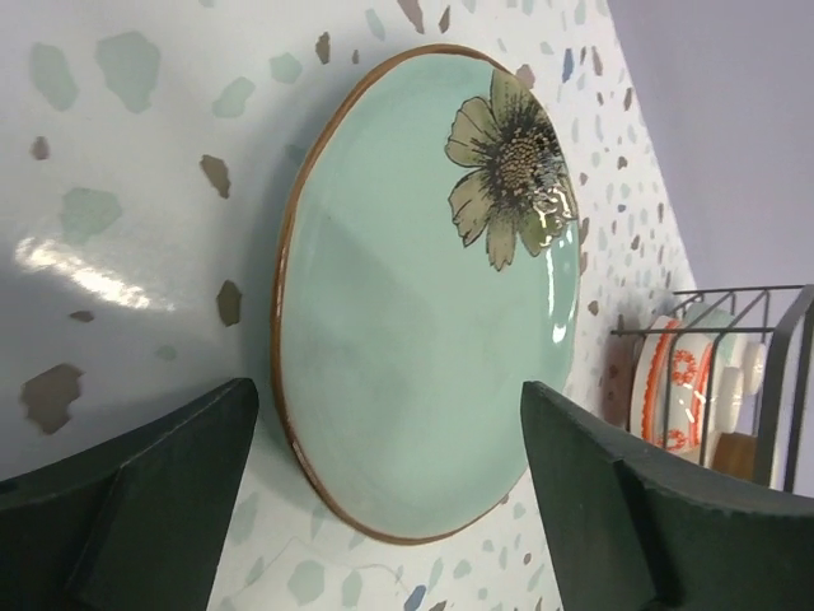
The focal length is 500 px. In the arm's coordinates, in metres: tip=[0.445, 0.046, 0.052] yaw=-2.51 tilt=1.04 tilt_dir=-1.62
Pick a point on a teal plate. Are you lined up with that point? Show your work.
Teal plate: pixel (427, 279)
Where the gripper would land if lowered straight down: (308, 370)
Offset right in the image: about 0.063 m
Offset up in the image: about 0.030 m
Image right, in the arm's axes = (cos(yaw), sin(yaw)) = (cos(-2.51), sin(-2.51)) = (-0.807, -0.590)
Image up, in the arm's axes = (-sin(yaw), cos(yaw)) = (0.590, -0.807)
Move = offset right * image right + offset up * image up = 0.063 * (-0.807, -0.590) + 0.030 * (0.590, -0.807) = (-0.033, -0.061) m
Target = tip + move = (0.445, 0.046) + (-0.033, -0.061) = (0.412, -0.015) m
Distance to move = sqrt((-0.033)^2 + (-0.061)^2) = 0.069 m
Lined up (within 0.02 m)? 0.069 >= 0.02, so no
